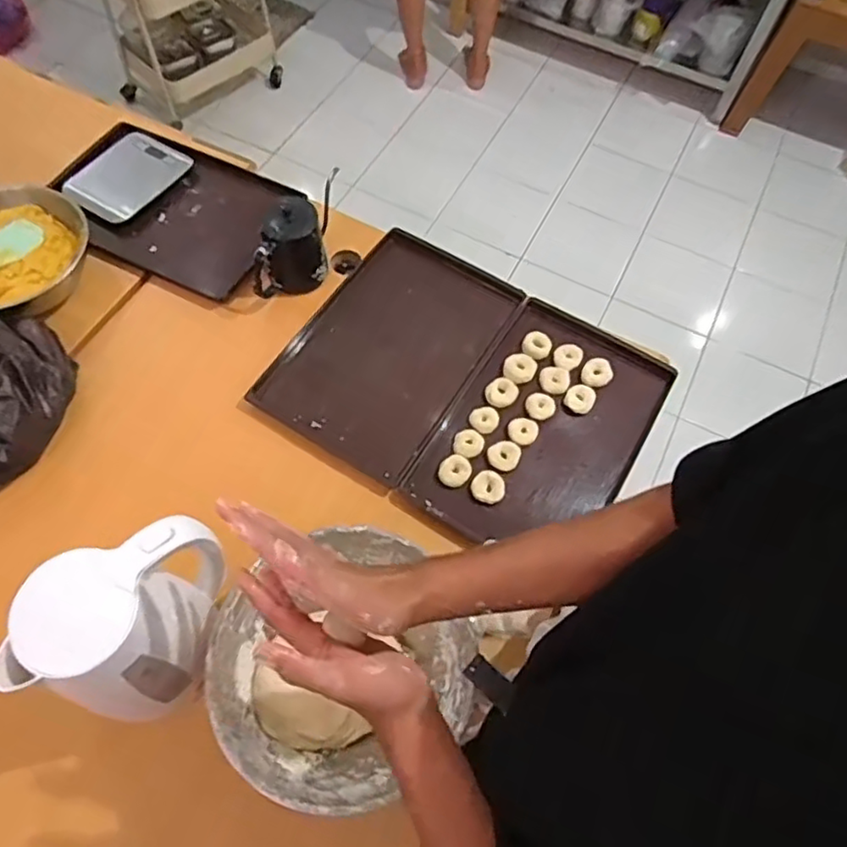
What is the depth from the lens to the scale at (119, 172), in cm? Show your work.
Opposite edges: (85, 211), (167, 145)
Actual span parallel to the image plane ≈ 16.7 cm
Apparent span = √((167 - 85)² + (211 - 145)²) = 105 px
Focal length ≈ 640 px
Distance from the camera = focal length × actual span / apparent span = 640 × 16.7 / 105 = 101.8 cm
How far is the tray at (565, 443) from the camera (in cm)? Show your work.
Opposite edges: (593, 325), (471, 541)
Actual span parallel to the image plane ≈ 34.0 cm
Apparent span = √((593 - 471)² + (541 - 325)²) = 248 px
Distance from the camera = focal length × actual span / apparent span = 640 × 34.0 / 248 = 87.7 cm
